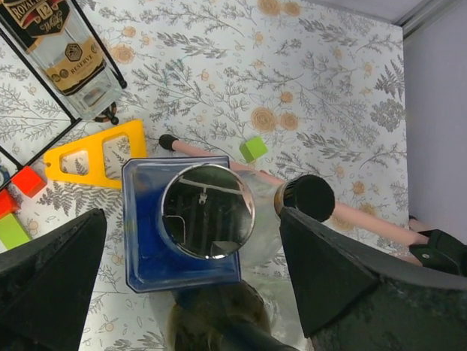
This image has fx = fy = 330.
Prompt: Would you say the green block @ (8,228) is to the right of my fingertips?
Response: No.

Prompt: Is the gripper located left or right of the red block @ (28,181) in the camera view?
Response: Right.

Prompt: in the image, relative to the bottle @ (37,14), is the yellow triangle left or right?
Response: Right.

Prompt: Picture-wise, is the bottle up or down from the green block @ (8,228)?
Response: Up.

